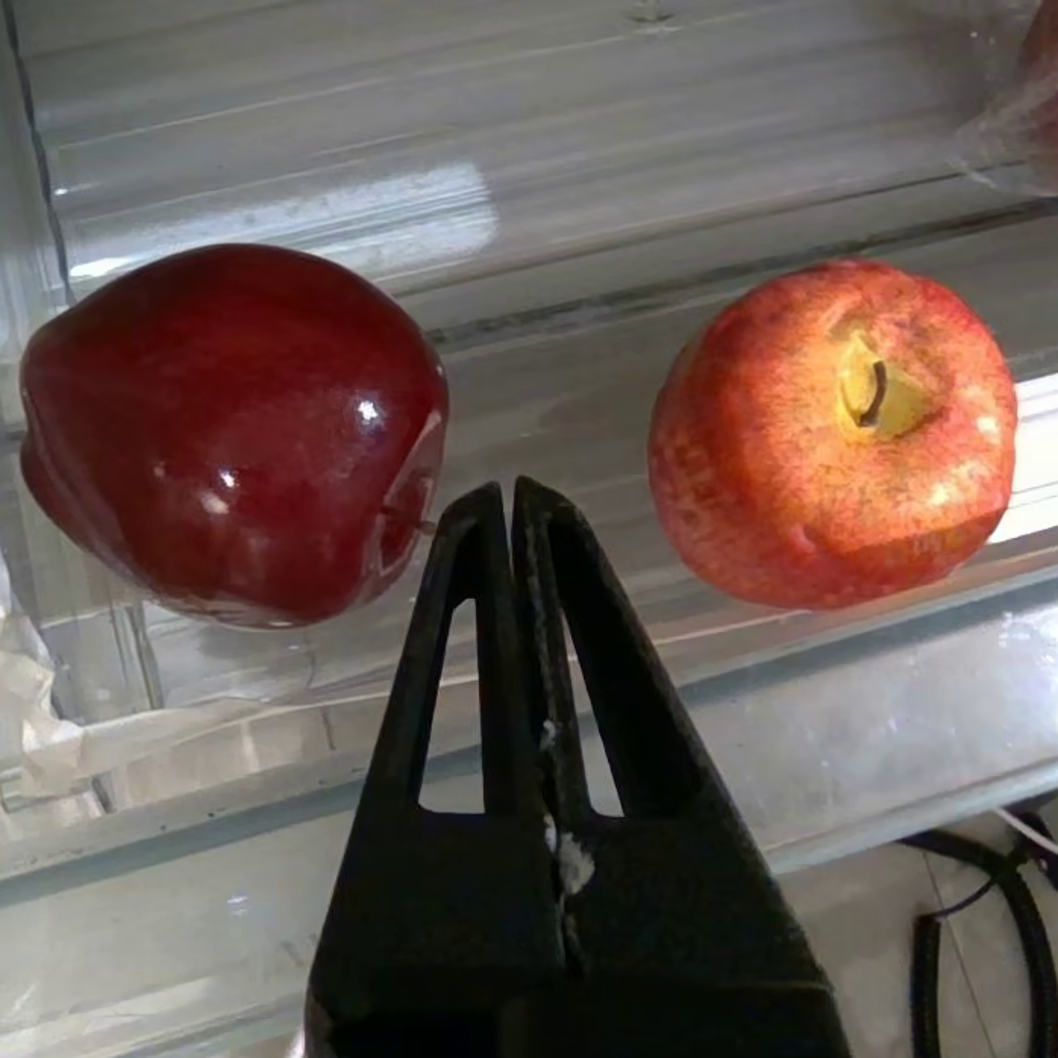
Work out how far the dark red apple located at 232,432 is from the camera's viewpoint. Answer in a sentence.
The dark red apple located at 232,432 is at a depth of 18.2 cm.
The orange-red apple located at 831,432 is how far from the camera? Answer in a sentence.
The distance between the camera and the orange-red apple located at 831,432 comes out to 19.0 cm.
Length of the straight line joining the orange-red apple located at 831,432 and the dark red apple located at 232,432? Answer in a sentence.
The orange-red apple located at 831,432 and the dark red apple located at 232,432 are 11.4 cm apart.
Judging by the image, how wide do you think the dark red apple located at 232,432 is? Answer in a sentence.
For the dark red apple located at 232,432, the width is 8.5 cm.
